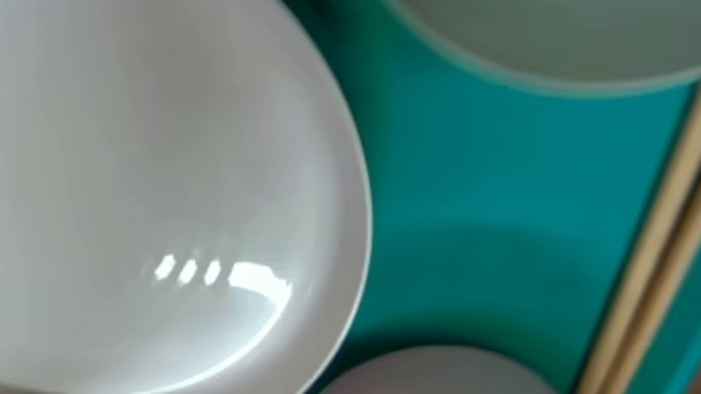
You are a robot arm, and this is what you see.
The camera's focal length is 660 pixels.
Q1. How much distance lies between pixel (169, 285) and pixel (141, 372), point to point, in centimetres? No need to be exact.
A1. The distance is about 4 cm.

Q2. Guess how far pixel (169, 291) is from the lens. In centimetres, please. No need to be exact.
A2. 20 cm from the camera.

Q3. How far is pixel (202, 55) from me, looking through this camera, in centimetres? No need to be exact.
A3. It's 17 cm away.

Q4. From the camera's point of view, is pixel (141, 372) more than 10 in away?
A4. No

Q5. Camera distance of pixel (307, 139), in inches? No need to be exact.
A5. 7 in, roughly.

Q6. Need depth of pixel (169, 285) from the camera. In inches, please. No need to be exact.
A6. The camera is 8 in from pixel (169, 285).

